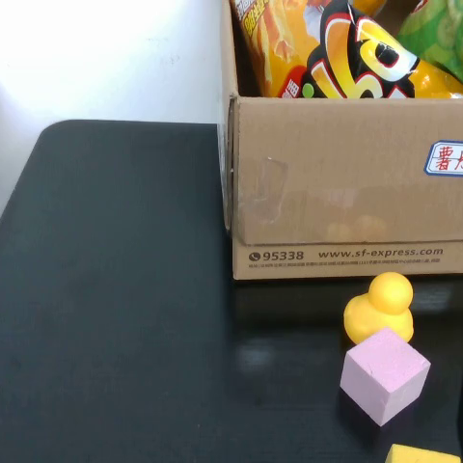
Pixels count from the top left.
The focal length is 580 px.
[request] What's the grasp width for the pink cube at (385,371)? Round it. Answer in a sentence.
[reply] It measures about 0.05 m.
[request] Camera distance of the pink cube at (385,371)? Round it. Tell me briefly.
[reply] Maybe 0.34 m.
